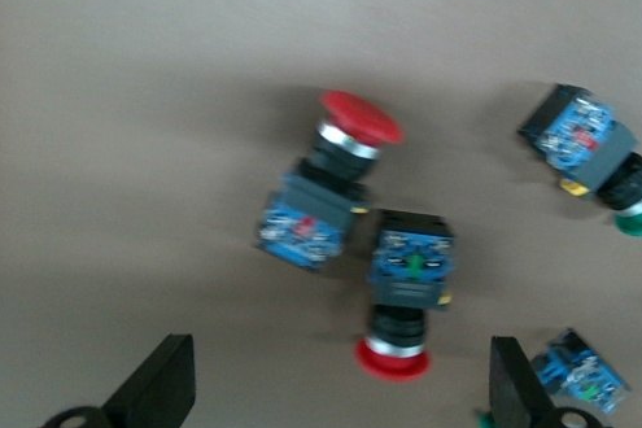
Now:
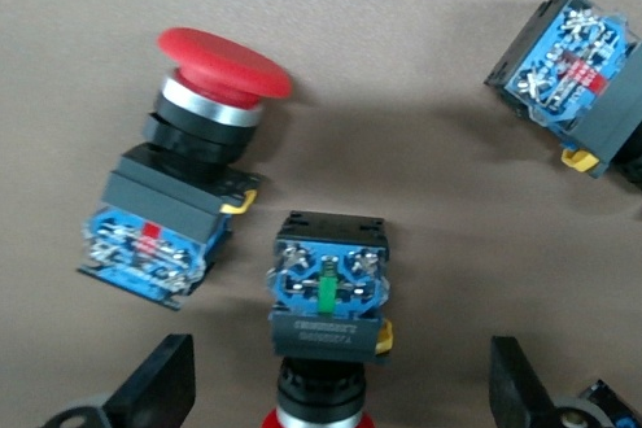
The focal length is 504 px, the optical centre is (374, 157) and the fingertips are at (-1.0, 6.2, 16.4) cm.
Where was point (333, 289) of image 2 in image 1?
[417, 263]
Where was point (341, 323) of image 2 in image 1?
[420, 284]
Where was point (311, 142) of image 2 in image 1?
[399, 164]
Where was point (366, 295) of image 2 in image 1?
[438, 267]
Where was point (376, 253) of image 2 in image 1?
[448, 241]
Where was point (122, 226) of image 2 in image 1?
[289, 218]
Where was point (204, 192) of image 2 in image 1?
[343, 198]
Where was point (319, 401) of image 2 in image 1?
[401, 333]
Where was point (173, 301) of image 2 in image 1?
[315, 267]
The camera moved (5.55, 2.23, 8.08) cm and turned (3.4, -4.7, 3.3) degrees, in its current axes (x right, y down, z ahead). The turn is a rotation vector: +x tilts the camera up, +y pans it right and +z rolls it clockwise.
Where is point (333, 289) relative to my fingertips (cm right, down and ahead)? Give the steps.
Match in image 1: (417, 263)
Lens distortion: small
Without the rotation = (417, 263) rotated by (-3.4, 4.7, -3.3) degrees = (467, 292)
Shift in x = 467 - 333 = 134 px
Pixels from centre = 467 - 374 = 93 px
Depth = (focal length * move right - pixels from centre * move ahead) / shift = (504 * 5.55 - 93 * 8.08) / 134 = (2797.2 - 751.44) / 134 = 2045.76 / 134 = 15.3 cm
Right of the camera = (x - centre x) * depth / focal length = (333 - 374) * 15.3 / 504 = -1.2 cm
Down from the camera = (y - centre y) * depth / focal length = (289 - 157) * 15.3 / 504 = 4.0 cm
Offset = (right, down, depth) - fingertips = (-1.2, 4.0, 15.3) - (-1.0, 6.2, 16.4) = (-0.2, -2.2, -1.1) cm
Would the fingertips close on that exact spot? no
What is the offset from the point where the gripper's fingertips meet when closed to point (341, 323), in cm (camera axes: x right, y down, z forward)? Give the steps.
Match in image 1: (420, 284)
Lens distortion: small
Without the rotation = (420, 284) rotated by (-3.4, 4.7, -3.3) degrees = (472, 314)
Shift in x = 472 - 341 = 131 px
Pixels from centre = 472 - 374 = 98 px
Depth = (focal length * move right - pixels from centre * move ahead) / shift = (504 * 5.55 - 98 * 8.08) / 131 = (2797.2 - 791.84) / 131 = 2005.36 / 131 = 15.3 cm
Right of the camera = (x - centre x) * depth / focal length = (341 - 374) * 15.3 / 504 = -1.0 cm
Down from the camera = (y - centre y) * depth / focal length = (323 - 157) * 15.3 / 504 = 5.0 cm
Offset = (right, down, depth) - fingertips = (-1.0, 5.0, 15.3) - (-1.0, 6.2, 16.4) = (0.0, -1.2, -1.1) cm
Would the fingertips close on that exact spot? maybe
